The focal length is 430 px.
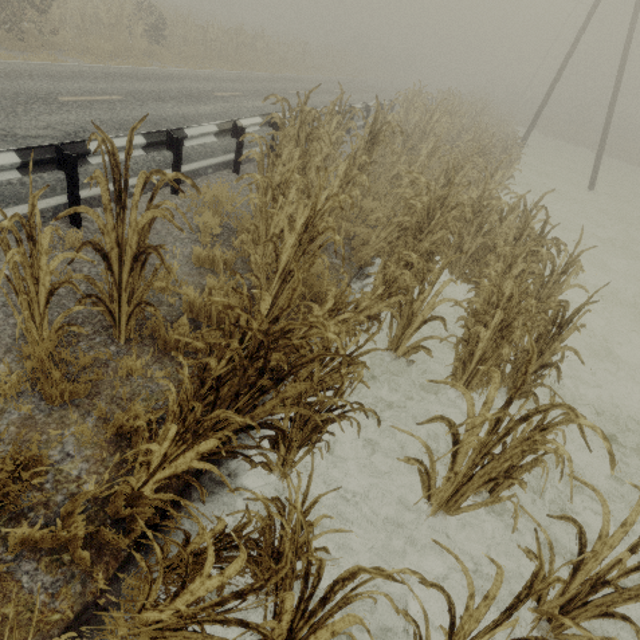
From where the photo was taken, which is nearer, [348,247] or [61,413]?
[61,413]

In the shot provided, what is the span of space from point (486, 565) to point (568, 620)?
6.90ft

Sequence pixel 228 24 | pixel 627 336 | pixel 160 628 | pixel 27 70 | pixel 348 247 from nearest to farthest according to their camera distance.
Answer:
pixel 160 628, pixel 348 247, pixel 627 336, pixel 27 70, pixel 228 24

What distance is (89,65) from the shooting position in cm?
1333

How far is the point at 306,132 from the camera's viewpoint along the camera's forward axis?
6.62 metres

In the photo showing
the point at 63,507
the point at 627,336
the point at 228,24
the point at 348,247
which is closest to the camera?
the point at 63,507

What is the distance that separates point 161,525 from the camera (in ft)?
9.69

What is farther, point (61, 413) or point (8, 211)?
point (8, 211)

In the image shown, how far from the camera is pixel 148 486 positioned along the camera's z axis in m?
2.75

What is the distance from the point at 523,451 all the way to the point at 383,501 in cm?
143

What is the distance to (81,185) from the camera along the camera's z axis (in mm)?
6147

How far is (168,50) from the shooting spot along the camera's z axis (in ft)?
66.0

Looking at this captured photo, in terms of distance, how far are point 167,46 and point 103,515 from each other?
82.5ft

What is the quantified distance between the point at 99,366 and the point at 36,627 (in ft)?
6.39

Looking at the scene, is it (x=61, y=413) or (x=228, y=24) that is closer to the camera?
(x=61, y=413)

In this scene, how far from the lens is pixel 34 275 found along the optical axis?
305cm

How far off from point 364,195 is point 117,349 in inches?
266

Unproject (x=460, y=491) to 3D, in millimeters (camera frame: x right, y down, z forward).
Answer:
(1146, 1405, 3497)

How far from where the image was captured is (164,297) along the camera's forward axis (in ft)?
15.6

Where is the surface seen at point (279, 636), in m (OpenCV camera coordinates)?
(-0.20, 1.58, 2.09)

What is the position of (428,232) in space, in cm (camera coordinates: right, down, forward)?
(155, -124, 621)
